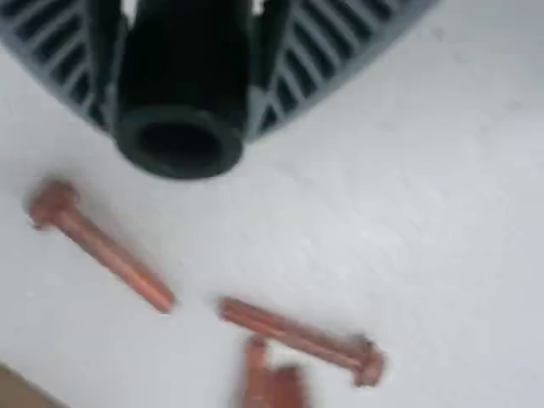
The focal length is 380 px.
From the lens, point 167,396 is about 0.200 metres away.
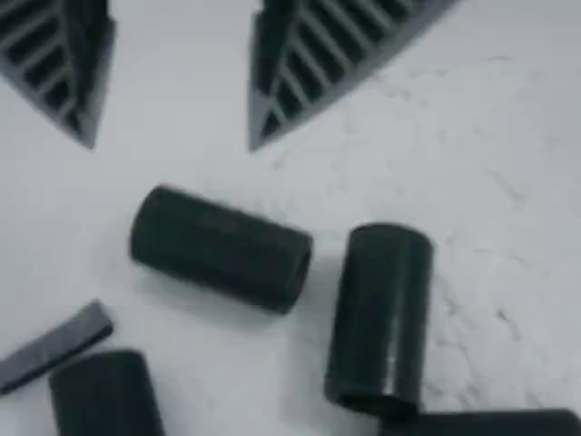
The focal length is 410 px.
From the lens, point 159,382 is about 0.214 metres away.
